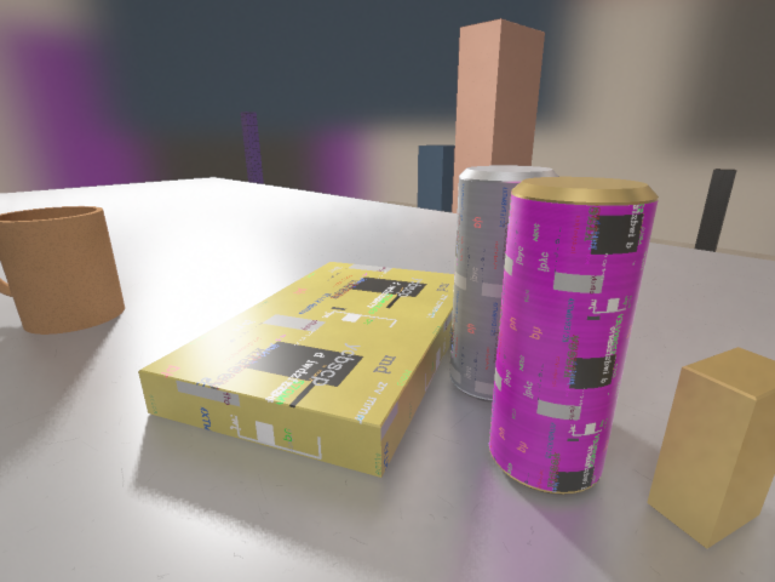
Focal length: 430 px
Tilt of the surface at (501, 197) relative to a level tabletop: 90°
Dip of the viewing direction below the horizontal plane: 20°
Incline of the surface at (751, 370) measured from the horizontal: 0°
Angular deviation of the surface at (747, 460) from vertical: 0°
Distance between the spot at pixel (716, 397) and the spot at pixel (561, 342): 2 inches
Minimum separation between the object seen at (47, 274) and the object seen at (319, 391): 6 inches
